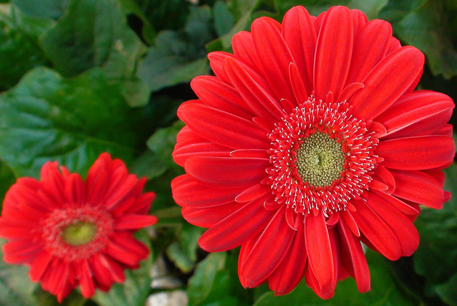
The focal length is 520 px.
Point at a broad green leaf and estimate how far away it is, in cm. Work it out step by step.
Position in the image: (178, 53)
Endpoints: (149, 86), (210, 10)
Size in the image = sqrt((210 - 149)^2 + (86 - 10)^2) = 97 px
Physical size: about 5.0 cm
Distance = focal length * physical size / size in the image = 520 * 5.0 / 97 = 26.8 cm
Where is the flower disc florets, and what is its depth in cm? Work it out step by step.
Position in the image: (320, 157)
Endpoints: (294, 208), (348, 104)
Size in the image = sqrt((348 - 294)^2 + (208 - 104)^2) = 117 px
Physical size: about 4.1 cm
Distance = focal length * physical size / size in the image = 520 * 4.1 / 117 = 18.2 cm
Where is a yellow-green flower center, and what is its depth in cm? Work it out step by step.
Position in the image: (320, 160)
Endpoints: (319, 132), (320, 186)
Size in the image = sqrt((320 - 319)^2 + (186 - 132)^2) = 54 px
Physical size: about 2.0 cm
Distance = focal length * physical size / size in the image = 520 * 2.0 / 54 = 19.3 cm
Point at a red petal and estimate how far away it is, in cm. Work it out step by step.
Position in the image: (333, 52)
Endpoints: (322, 97), (340, 6)
Size in the image = sqrt((340 - 322)^2 + (97 - 6)^2) = 93 px
Physical size: about 3.0 cm
Distance = focal length * physical size / size in the image = 520 * 3.0 / 93 = 16.8 cm
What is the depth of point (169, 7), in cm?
29.7
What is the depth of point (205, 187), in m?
0.168
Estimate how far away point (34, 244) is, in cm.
22.2
